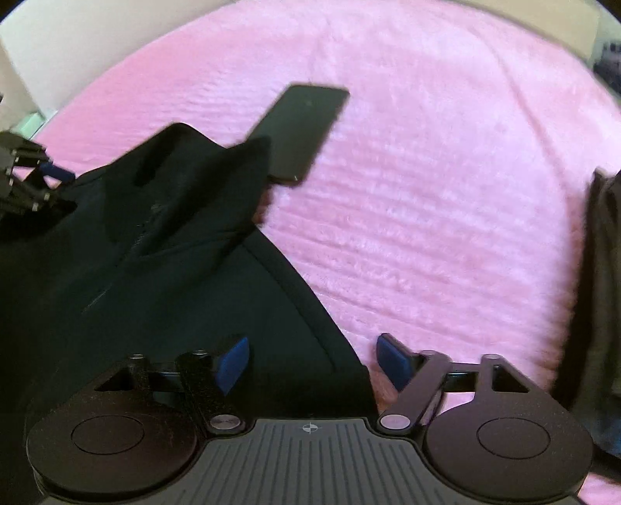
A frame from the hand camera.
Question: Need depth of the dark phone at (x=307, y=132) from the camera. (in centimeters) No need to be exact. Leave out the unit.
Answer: 28

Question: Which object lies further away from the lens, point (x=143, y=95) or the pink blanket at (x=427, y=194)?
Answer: point (x=143, y=95)

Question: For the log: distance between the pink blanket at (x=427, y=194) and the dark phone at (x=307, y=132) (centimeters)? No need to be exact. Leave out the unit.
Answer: 14

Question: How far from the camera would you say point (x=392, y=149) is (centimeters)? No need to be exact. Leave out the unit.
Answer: 28

